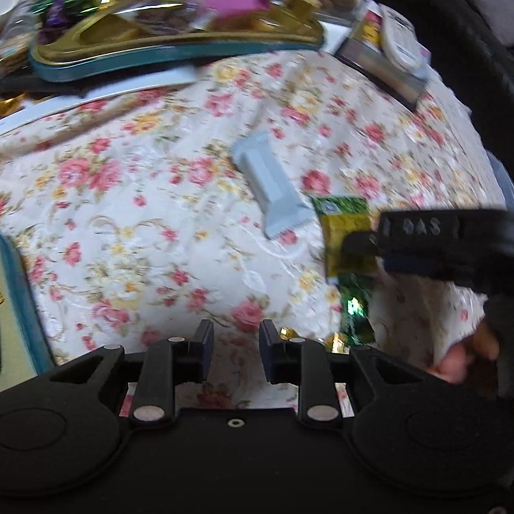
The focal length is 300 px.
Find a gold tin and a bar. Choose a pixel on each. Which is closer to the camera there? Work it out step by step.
Gold tin: pixel (10, 272), depth ≈ 15.6 cm
Bar: pixel (271, 185), depth ≈ 20.4 cm
Depths: 15.6 < 20.4
Closer to the camera: gold tin
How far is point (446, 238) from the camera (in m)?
0.10
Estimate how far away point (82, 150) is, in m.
0.21
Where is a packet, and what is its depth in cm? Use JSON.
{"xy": [343, 231], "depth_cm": 21.8}
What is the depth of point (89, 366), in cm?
8.0
